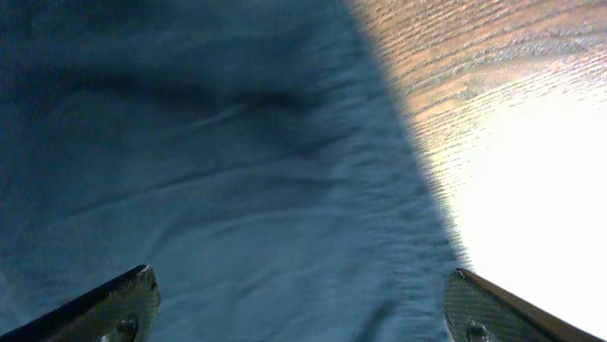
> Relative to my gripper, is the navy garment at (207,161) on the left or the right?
I'd say left.
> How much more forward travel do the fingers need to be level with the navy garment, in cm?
About 9.3 centimeters along the axis.
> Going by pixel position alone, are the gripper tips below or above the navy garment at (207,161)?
The gripper tips appear below the navy garment at (207,161) in the photo.
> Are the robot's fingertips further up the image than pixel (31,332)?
Yes.
